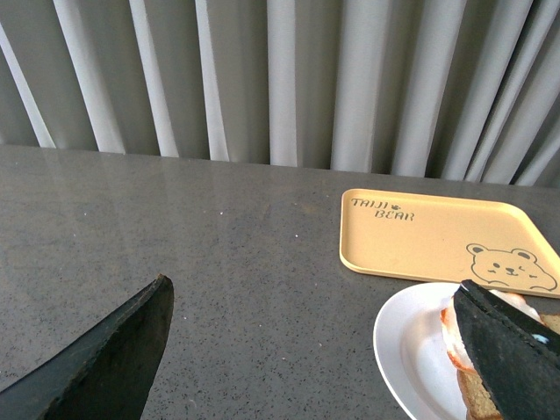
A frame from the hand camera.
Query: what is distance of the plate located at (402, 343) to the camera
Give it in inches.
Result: Close to 14.0 in.
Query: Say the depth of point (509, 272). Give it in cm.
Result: Roughly 46.8 cm from the viewpoint.
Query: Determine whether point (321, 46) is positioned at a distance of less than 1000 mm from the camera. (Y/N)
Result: Y
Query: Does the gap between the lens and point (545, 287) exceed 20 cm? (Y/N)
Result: Y
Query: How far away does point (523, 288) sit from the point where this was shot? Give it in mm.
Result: Roughly 443 mm from the viewpoint.
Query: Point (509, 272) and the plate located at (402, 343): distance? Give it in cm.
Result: My estimate is 22.2 cm.
